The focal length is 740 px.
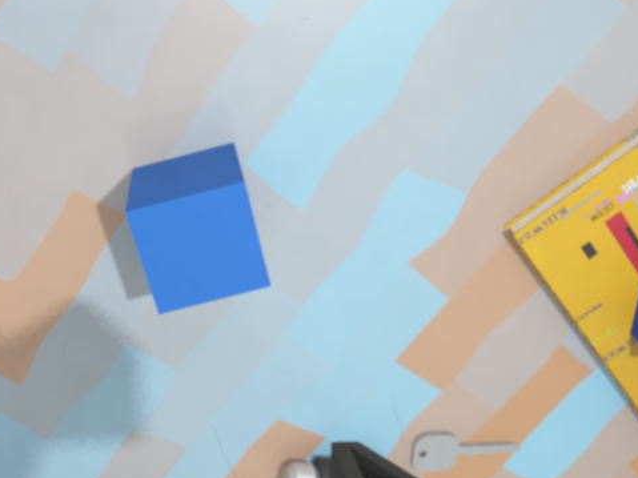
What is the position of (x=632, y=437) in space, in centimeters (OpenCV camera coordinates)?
(15.1, 9.7, 37.8)

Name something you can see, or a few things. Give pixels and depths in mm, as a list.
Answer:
- block [195,229]: 244 mm
- key [448,450]: 358 mm

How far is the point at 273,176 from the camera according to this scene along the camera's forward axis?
0.29 m

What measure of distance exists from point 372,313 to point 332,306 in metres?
0.02

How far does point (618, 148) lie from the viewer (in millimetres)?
313

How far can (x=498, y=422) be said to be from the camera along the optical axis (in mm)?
361

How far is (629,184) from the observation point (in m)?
0.31

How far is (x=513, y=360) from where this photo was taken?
348 mm

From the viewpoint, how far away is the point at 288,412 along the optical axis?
1.109 ft

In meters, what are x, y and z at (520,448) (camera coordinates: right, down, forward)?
(0.095, 0.100, 0.365)

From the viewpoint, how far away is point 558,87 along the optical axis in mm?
300

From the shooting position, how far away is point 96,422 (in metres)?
0.32
